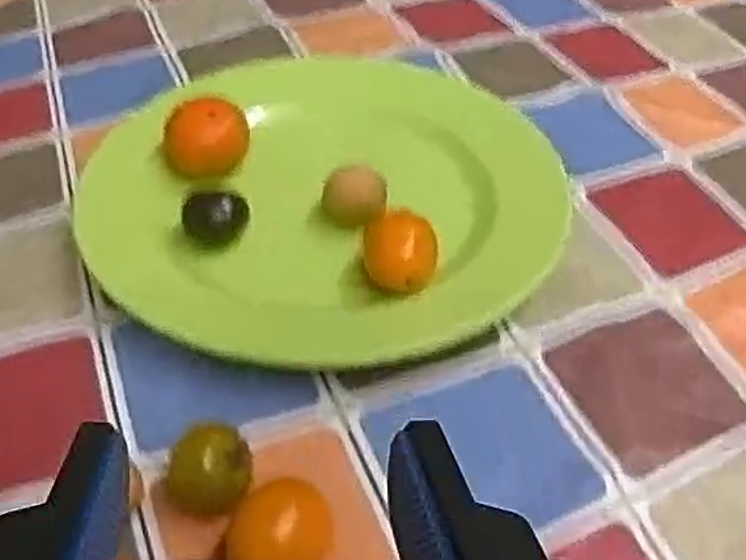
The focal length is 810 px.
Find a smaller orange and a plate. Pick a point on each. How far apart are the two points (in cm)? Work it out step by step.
Smaller orange: pixel (402, 247), depth: about 30.2 cm
Plate: pixel (285, 295), depth: about 32.1 cm
Difference in the image plane: about 4.7 cm
Depth difference = 32.1 - 30.2 = 1.9 cm
Distance = sqrt(difference in the image plane^2 + depth difference^2) = sqrt(4.7^2 + 1.9^2) = 5.1 cm
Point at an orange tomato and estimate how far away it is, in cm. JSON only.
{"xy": [279, 537], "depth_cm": 21.4}
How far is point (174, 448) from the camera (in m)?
0.25
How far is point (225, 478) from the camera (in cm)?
23.9
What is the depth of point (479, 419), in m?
0.27
